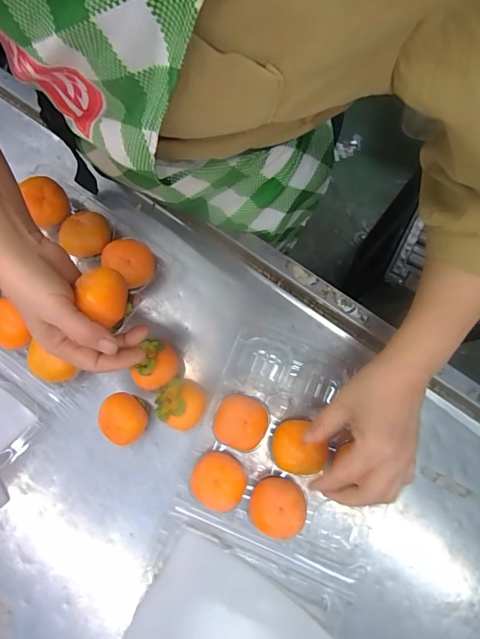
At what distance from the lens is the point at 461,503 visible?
399mm

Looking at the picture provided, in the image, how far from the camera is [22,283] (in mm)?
277

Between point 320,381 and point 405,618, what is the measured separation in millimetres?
254

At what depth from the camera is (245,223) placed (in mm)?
420

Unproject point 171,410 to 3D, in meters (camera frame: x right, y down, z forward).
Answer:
(-0.069, 0.092, 0.374)

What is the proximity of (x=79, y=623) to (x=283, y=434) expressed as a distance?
0.928 feet

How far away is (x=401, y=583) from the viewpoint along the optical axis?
1.255 feet

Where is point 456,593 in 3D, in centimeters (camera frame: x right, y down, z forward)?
(22.0, 28.0, 38.1)

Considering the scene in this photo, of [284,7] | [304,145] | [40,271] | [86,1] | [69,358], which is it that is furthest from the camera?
[304,145]

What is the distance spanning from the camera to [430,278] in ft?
1.032

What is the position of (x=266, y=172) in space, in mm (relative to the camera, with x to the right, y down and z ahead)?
(24, -136, 361)

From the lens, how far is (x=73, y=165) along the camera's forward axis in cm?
48.2

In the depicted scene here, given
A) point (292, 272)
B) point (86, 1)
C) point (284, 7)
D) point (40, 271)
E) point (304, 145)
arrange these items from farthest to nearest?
point (292, 272)
point (304, 145)
point (40, 271)
point (86, 1)
point (284, 7)

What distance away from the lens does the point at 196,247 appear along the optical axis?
0.459 meters

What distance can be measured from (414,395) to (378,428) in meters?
0.042

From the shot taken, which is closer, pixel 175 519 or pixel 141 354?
pixel 141 354

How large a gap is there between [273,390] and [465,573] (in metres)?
0.269

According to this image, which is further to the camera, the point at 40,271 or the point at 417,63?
the point at 40,271

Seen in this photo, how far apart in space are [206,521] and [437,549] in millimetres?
240

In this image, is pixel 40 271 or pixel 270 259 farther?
pixel 270 259

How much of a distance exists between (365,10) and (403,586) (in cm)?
47.1

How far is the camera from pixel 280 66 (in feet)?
0.579

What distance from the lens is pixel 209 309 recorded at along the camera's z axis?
0.446 m
